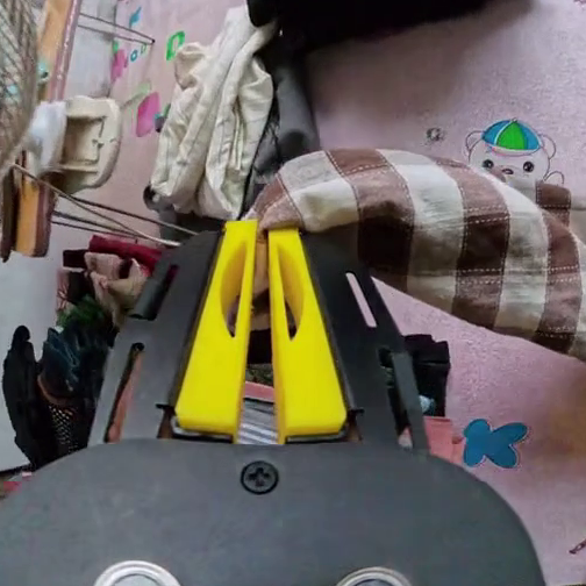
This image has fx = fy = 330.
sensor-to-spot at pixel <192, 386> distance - 70 mm.
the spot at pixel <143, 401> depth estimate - 65 mm.
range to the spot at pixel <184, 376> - 72 mm.
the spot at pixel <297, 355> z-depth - 79 mm.
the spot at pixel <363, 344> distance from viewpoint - 82 mm.
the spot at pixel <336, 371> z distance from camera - 77 mm.
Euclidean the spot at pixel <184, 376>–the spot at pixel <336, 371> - 35 mm.
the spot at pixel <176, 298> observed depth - 86 mm.
